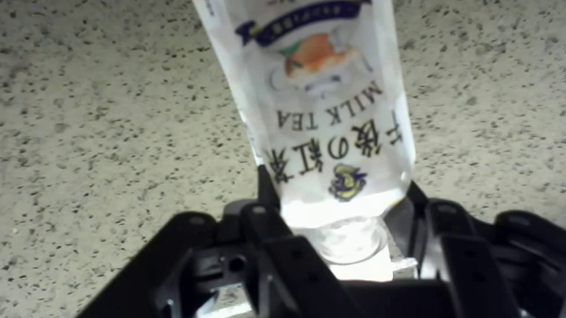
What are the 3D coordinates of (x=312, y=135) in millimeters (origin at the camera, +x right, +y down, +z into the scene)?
(9, -7, 125)

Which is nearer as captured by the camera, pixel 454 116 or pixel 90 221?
pixel 90 221

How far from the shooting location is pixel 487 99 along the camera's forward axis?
0.903ft

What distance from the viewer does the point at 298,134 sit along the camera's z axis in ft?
0.41

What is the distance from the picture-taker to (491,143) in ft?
0.92

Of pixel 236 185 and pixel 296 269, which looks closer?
pixel 296 269

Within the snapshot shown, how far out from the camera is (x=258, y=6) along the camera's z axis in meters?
0.11

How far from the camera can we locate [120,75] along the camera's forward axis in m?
0.23

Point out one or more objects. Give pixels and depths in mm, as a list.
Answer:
- white label [327, 88]: 120 mm
- speckled wall [36, 116]: 230 mm

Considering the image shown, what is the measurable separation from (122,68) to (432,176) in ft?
0.68

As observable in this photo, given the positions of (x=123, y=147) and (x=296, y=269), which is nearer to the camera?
(x=296, y=269)

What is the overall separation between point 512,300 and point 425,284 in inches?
0.77

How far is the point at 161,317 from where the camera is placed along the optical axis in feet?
0.28

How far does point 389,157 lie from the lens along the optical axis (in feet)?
0.44

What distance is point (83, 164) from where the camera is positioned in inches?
9.35

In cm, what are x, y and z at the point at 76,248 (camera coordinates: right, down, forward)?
(-12.5, 5.5, 24.3)

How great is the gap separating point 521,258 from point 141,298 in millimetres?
102

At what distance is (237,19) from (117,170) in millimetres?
163
